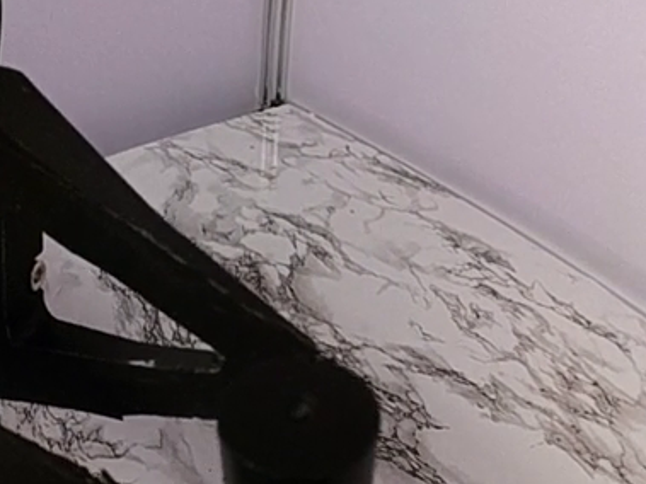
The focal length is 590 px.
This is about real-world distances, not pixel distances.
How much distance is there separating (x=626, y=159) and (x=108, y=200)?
1.897 feet

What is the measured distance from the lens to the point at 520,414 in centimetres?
42.3

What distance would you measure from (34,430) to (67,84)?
467mm

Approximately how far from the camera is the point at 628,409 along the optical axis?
43.5 centimetres

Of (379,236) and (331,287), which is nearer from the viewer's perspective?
(331,287)

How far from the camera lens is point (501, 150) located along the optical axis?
0.657m

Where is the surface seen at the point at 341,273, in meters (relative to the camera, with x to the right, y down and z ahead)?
(0.017, 0.029, 0.542)

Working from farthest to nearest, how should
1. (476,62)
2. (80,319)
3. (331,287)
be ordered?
(476,62) → (331,287) → (80,319)

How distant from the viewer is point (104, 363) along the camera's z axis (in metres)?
0.102

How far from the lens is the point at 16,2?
0.573 m

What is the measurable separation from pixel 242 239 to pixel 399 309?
16.9 cm

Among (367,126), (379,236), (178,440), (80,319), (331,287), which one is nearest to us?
(178,440)

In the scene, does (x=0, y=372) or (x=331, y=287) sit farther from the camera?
(x=331, y=287)

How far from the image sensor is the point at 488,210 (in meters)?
0.670

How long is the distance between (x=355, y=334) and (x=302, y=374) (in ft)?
1.407

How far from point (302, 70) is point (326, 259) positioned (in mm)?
412

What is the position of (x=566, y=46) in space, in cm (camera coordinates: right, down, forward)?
(25.2, -20.5, 55.5)

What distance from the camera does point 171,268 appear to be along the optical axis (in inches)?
3.40

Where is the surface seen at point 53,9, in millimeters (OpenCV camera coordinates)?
(-312, -281, 610)

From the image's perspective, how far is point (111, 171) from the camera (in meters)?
0.091

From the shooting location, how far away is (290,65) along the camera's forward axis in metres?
0.879

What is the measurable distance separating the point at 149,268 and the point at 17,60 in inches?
25.75

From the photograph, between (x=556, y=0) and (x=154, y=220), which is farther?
(x=556, y=0)
